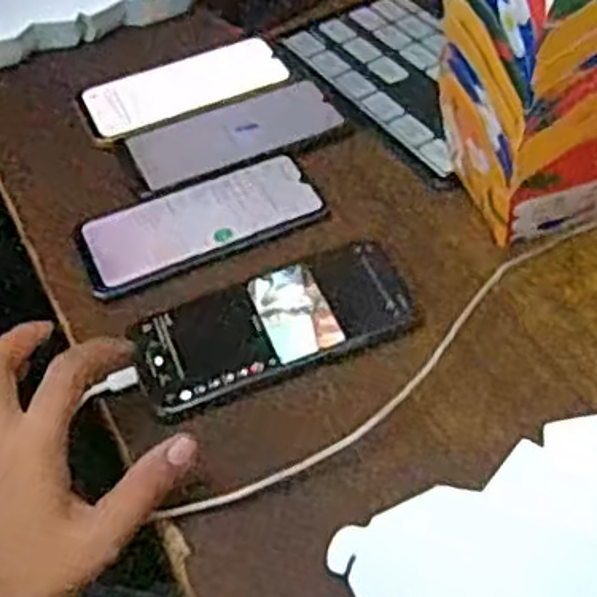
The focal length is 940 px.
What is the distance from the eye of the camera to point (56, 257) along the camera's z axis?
0.647 m

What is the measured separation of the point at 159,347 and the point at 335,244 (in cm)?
13.4

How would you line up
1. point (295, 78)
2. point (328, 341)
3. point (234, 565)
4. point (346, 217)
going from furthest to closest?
point (295, 78) → point (346, 217) → point (328, 341) → point (234, 565)

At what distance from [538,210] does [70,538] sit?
1.096 ft

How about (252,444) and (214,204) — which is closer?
(252,444)

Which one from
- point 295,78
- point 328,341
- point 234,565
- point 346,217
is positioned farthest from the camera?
point 295,78

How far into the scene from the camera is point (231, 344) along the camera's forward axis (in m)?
0.576

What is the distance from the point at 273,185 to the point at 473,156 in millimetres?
153

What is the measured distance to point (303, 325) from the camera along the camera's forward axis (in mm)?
579

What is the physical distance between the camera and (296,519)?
501mm

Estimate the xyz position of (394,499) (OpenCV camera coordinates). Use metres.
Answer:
(0.051, 0.105, 0.502)

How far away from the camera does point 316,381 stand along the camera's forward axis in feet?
1.833

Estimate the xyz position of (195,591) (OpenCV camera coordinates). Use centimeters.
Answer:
(-5.0, 14.4, 48.6)

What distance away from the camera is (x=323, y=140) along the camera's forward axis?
700mm

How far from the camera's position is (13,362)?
0.532m

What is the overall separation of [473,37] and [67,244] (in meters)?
0.312

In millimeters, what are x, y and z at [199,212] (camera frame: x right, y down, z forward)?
(-68, -61, 660)

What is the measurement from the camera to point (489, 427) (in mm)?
525

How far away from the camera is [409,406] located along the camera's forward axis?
53.7 centimetres

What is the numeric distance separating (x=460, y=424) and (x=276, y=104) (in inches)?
12.77

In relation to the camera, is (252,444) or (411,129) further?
(411,129)

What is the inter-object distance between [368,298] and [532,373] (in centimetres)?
11.0

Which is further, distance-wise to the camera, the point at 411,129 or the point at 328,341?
the point at 411,129
